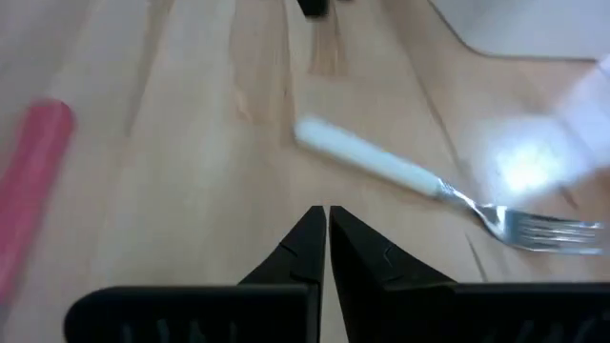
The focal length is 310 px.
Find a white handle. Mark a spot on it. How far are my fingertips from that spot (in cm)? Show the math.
Where the fingertips would meet: at (333, 223), depth ~ 10.9 cm
White handle: at (320, 136), depth ~ 18.3 cm
Ahead = object depth - fingertip depth = 18.3 - 10.9 = 7.4 cm
Right of the fingertips ~ -0.1 cm
Down from the fingertips ~ -3.8 cm
Total distance = sqrt(ahead**2 + right**2 + down**2) = sqrt(7.4**2 + (-0.1)**2 + (-3.8)**2) = 8.3 cm
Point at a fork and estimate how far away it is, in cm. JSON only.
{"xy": [535, 232], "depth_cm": 17.1}
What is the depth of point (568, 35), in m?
0.271
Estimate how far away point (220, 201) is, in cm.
15.0
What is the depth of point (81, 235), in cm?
13.0
